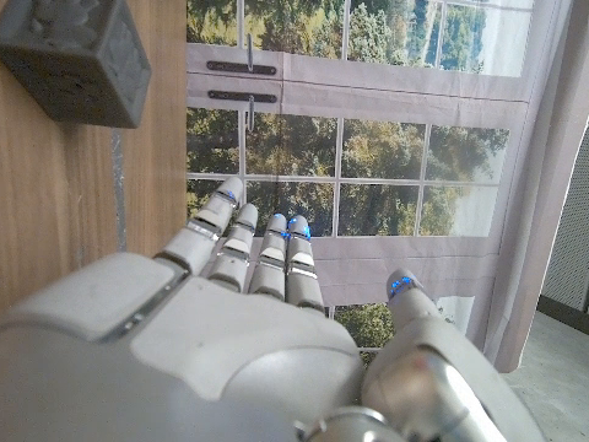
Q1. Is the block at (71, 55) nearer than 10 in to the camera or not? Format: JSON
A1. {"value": true}

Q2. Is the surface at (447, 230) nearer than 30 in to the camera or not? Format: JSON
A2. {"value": true}

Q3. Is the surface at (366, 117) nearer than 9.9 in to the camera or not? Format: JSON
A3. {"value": false}

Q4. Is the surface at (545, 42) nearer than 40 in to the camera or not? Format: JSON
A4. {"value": true}

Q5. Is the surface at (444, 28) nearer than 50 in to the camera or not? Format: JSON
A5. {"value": true}

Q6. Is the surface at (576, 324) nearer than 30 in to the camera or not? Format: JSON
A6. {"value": false}

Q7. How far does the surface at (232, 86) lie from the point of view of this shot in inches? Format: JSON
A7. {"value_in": 20.9}

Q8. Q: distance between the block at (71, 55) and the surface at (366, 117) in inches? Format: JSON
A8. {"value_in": 20.0}

